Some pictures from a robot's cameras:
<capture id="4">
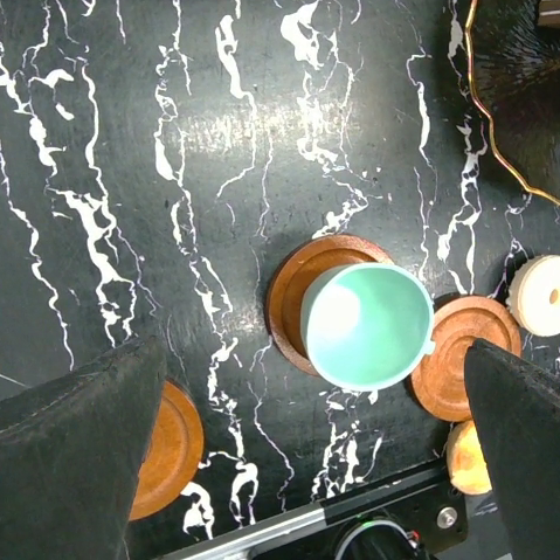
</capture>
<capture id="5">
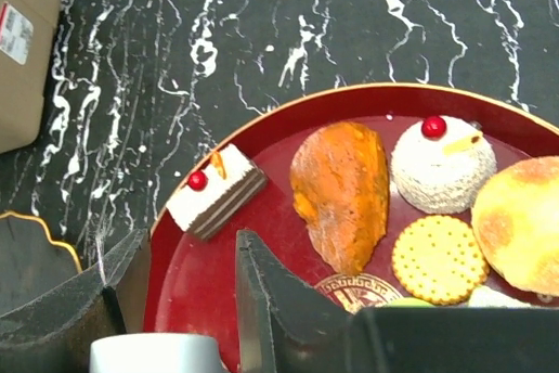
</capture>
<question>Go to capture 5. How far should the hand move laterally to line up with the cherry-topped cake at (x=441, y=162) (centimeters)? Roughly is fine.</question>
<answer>With respect to the gripper tips, the lateral displacement of the cherry-topped cake at (x=441, y=162) is 13 centimeters to the right.</answer>
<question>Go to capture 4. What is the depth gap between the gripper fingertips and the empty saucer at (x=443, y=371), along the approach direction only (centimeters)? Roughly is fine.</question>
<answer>The approach-axis offset between the TCP and the empty saucer at (x=443, y=371) is 13 centimeters.</answer>
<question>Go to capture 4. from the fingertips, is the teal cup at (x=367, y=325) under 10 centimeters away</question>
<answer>Nope.</answer>
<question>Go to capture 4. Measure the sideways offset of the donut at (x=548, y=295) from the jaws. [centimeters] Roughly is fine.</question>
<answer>The arm's lateral step to align the jaws with the donut at (x=548, y=295) is 19 centimeters to the right.</answer>
